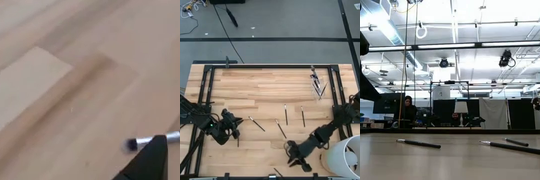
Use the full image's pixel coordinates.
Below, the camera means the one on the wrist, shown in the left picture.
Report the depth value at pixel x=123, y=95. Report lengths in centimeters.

The camera is 22.5 centimeters from pixel x=123, y=95.

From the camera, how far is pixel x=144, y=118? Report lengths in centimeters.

Depth: 21.0 centimeters.

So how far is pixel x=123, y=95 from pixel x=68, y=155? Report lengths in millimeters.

60 millimeters or so.

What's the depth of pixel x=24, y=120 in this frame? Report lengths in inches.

It's 8.6 inches away.

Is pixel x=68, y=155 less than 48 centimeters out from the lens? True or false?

true

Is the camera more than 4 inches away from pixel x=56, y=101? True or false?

true

